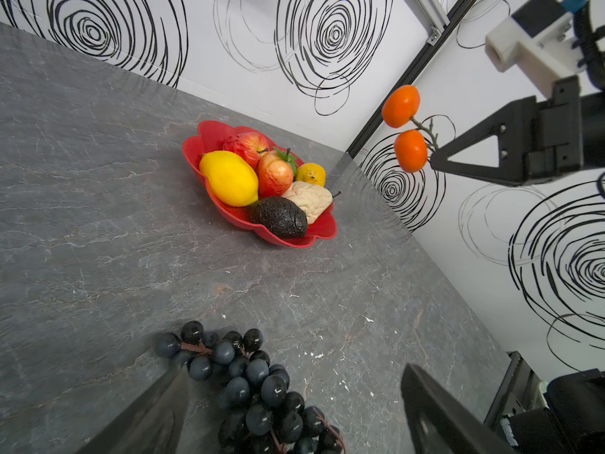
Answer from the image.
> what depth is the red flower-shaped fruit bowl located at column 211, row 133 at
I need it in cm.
38.8
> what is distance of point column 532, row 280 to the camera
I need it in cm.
61.2
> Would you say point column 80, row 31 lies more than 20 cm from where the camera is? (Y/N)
Y
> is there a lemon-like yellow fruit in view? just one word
yes
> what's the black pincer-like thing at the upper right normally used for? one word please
gripping
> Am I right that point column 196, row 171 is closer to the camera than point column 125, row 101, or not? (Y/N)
Y
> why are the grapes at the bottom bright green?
they're not green, they're dark, almost black
